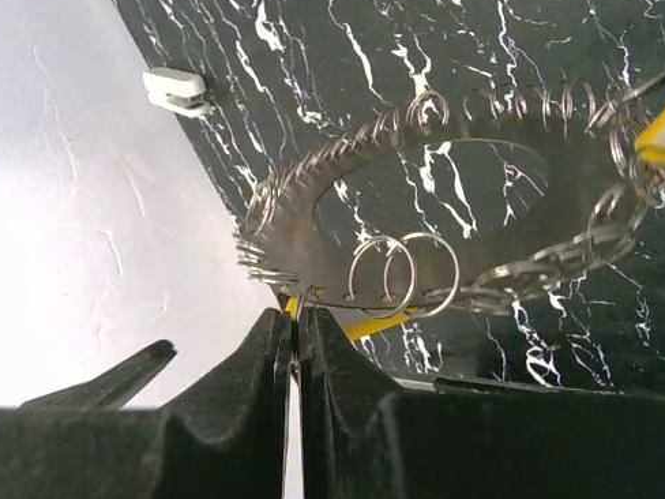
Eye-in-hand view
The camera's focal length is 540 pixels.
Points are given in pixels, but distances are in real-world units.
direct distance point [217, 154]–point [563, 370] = 44 centimetres
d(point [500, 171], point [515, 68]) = 7 centimetres
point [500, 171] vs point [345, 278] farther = Point [500, 171]
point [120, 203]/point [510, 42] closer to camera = Point [510, 42]
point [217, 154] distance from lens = 64 centimetres
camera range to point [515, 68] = 31 centimetres
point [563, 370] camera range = 40 centimetres
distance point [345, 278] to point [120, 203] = 57 centimetres
